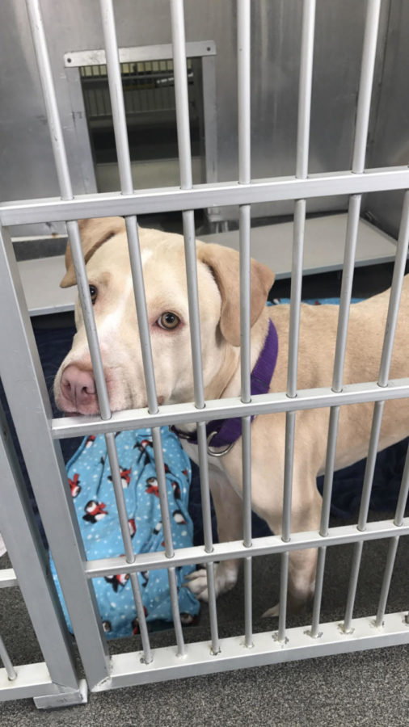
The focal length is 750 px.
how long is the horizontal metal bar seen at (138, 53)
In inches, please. 11.3 in
